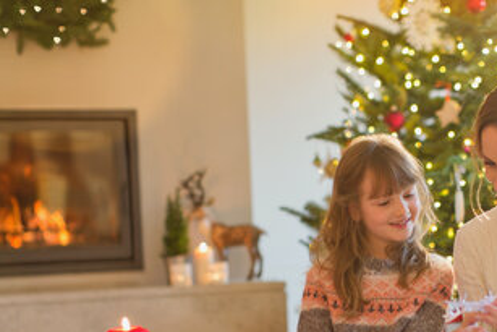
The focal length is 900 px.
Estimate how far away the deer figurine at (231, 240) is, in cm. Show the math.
Edges: (247, 223), (247, 280)
Real size ≈ 28.0 cm
Size in the image = 280 − 223 = 57 px
Distance = focal length × real size ÷ size in the image = 900 × 28.0 ÷ 57 = 442.1 cm
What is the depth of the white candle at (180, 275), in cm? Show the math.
Edges: (168, 274), (193, 274)
Real size ≈ 11.8 cm
Size in the image = 193 − 168 = 25 px
Distance = focal length × real size ÷ size in the image = 900 × 11.8 ÷ 25 = 424.8 cm
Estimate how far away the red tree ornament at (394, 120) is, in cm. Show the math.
Edges: (395, 110), (395, 132)
Real size ≈ 8.6 cm
Size in the image = 132 − 110 = 22 px
Distance = focal length × real size ÷ size in the image = 900 × 8.6 ÷ 22 = 351.8 cm
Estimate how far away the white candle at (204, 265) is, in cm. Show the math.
Edges: (203, 241), (203, 284)
Real size ≈ 20.6 cm
Size in the image = 284 − 241 = 43 px
Distance = focal length × real size ÷ size in the image = 900 × 20.6 ÷ 43 = 431.2 cm
